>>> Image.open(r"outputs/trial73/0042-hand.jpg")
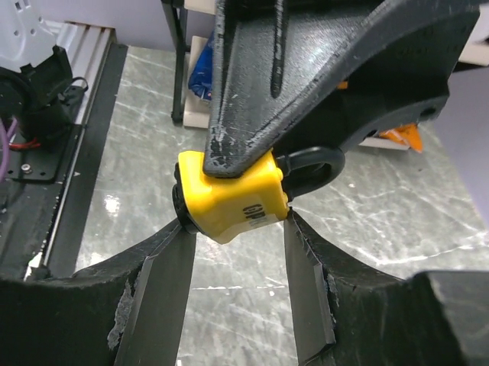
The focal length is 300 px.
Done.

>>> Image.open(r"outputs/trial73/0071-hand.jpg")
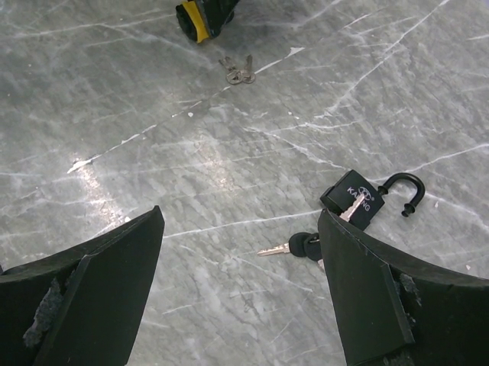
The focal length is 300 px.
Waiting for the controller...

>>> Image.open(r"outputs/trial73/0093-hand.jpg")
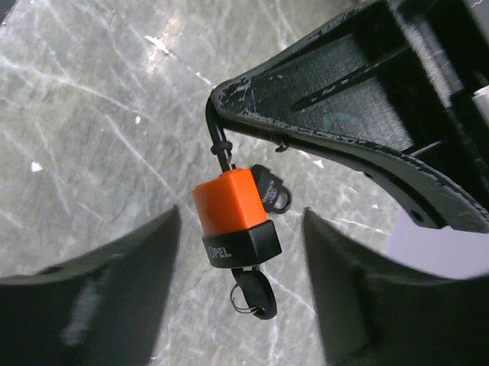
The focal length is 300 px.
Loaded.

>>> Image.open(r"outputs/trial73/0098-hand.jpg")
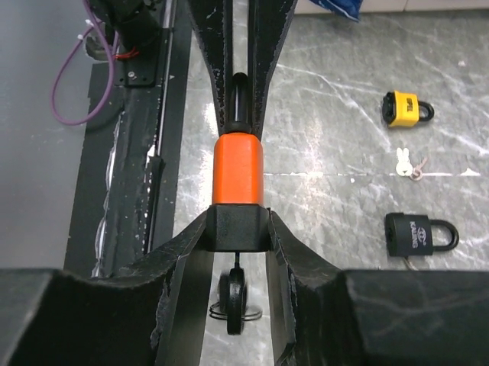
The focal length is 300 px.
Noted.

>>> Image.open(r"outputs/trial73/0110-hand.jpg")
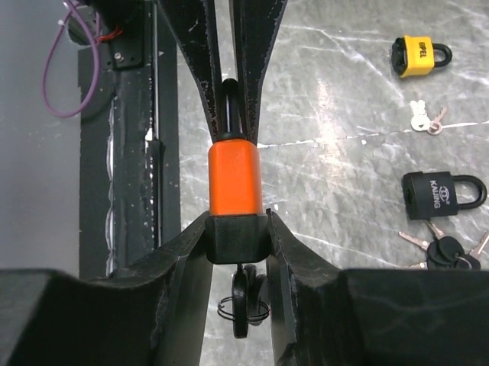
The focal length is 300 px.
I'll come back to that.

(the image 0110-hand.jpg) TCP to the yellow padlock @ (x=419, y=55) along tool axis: 27.8 centimeters
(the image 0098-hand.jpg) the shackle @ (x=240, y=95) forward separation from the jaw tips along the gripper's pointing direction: 2.3 centimeters
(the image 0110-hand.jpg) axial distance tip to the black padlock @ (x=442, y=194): 12.8 centimeters
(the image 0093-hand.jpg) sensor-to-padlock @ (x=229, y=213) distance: 13.2 centimeters
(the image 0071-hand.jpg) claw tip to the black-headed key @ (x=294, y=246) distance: 19.0 centimeters
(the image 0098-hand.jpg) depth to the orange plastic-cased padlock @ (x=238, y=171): 10.9 centimeters
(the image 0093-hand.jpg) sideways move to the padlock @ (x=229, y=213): left: 0.4 centimeters
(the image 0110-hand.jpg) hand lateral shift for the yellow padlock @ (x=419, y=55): right: 21.4 centimeters
